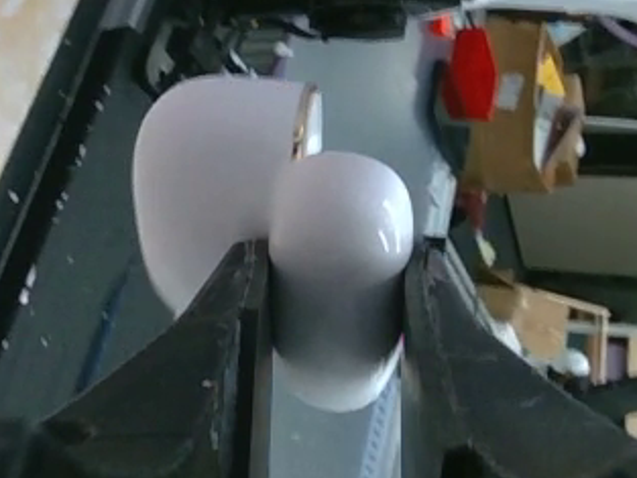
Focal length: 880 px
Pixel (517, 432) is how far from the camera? Maybe 0.079 m.
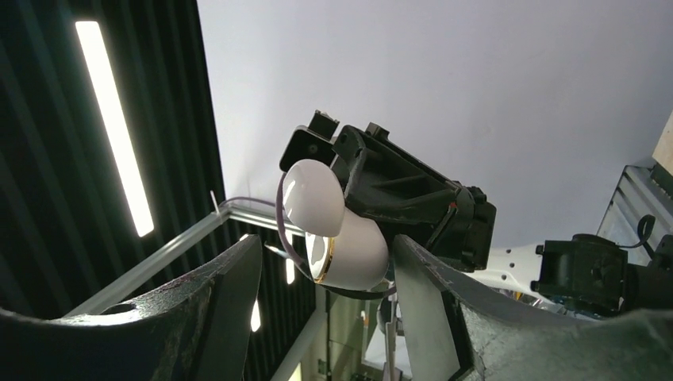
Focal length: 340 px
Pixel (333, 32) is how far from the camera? Maybe 0.703 m.
